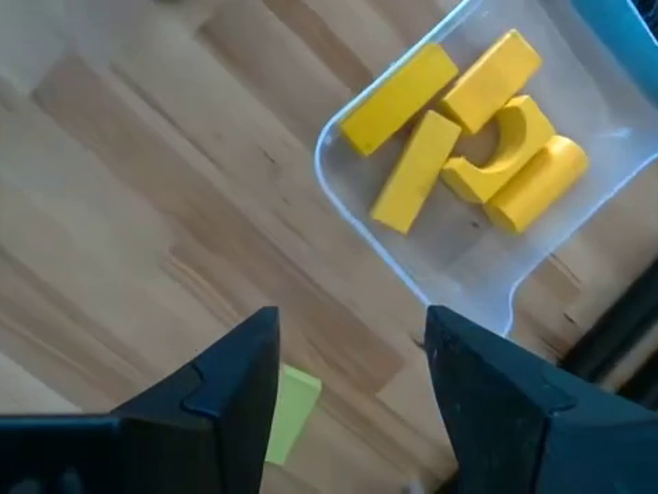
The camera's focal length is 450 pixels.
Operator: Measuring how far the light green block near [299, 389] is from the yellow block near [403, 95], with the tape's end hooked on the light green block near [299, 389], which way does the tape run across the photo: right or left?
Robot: right
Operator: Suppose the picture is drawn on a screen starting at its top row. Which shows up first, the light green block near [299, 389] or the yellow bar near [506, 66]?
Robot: the yellow bar
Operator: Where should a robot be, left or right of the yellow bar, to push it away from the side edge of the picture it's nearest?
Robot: right
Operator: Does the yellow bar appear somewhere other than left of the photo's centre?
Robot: yes
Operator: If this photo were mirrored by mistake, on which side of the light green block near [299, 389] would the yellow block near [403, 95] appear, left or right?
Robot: left
